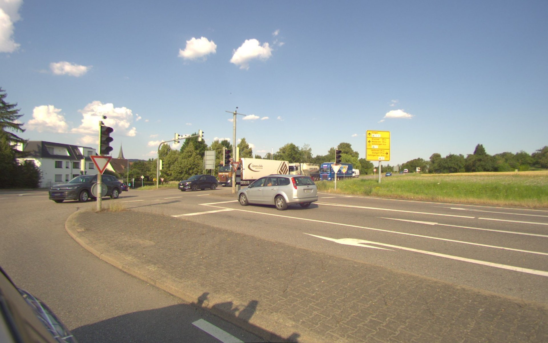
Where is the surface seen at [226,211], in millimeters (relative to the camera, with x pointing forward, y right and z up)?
(11975, -1810, -1694)

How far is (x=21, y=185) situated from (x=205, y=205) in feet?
183

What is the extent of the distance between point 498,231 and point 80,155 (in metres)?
83.2

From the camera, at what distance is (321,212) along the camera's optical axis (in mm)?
11467

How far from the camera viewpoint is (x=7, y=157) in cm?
4433

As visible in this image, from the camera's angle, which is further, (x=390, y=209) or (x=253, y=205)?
(x=253, y=205)

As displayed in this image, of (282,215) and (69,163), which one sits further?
(69,163)

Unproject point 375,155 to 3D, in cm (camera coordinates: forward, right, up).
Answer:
(2402, 893, 123)

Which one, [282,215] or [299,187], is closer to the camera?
[282,215]

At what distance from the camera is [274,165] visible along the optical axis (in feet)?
158

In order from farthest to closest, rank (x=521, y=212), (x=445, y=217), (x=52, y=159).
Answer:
(x=52, y=159), (x=521, y=212), (x=445, y=217)

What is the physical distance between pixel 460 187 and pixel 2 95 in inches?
2709

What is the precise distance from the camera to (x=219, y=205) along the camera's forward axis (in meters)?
14.8

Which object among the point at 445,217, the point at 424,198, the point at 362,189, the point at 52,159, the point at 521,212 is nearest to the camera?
the point at 445,217

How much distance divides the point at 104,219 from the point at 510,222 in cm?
1262

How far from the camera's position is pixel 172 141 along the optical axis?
3220 centimetres

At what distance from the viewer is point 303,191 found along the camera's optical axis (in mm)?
11782

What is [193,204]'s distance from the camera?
1567 centimetres

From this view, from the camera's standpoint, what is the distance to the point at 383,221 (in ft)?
29.5

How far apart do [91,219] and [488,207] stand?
15.5m

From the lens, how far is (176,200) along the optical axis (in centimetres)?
1831

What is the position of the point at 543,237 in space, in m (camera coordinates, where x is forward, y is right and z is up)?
(6.55, 6.29, -1.48)

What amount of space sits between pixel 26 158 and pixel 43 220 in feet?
177
